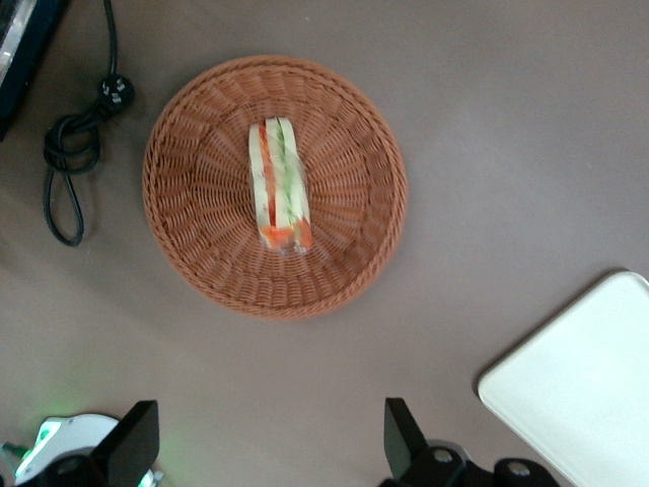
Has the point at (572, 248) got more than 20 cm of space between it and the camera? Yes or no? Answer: Yes.
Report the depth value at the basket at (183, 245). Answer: 0.470 m, roughly.
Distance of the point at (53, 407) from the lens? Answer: The point at (53, 407) sits about 0.598 m away.
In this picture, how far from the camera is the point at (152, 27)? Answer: The point at (152, 27) sits about 0.437 m away.
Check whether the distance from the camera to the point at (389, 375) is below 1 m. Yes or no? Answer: Yes.
